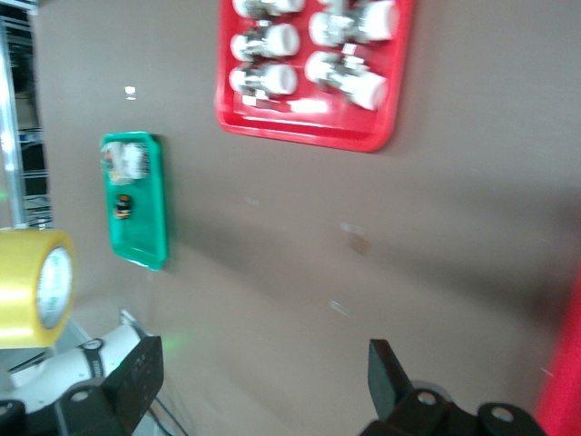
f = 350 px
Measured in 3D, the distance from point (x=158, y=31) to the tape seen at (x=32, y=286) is 26.1 in.
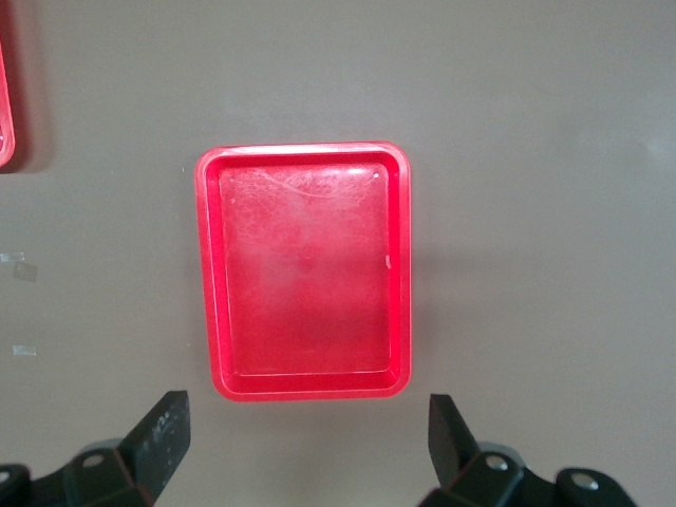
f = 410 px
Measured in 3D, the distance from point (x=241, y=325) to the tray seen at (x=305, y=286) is 4.1 in.
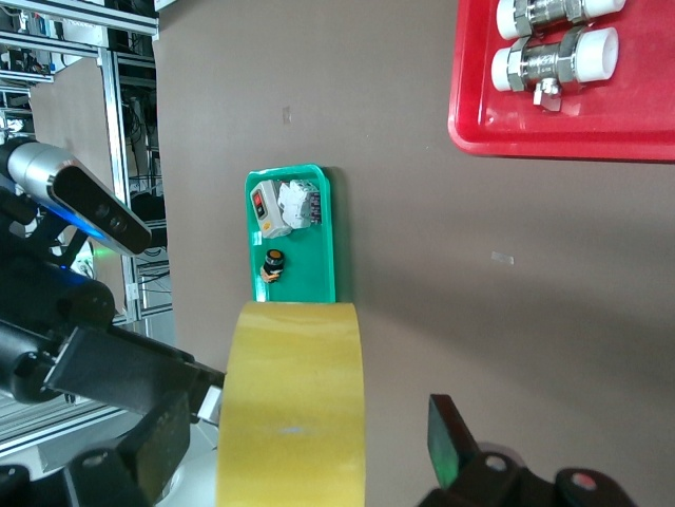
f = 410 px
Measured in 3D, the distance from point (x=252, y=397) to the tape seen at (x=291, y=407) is 0.6 in.
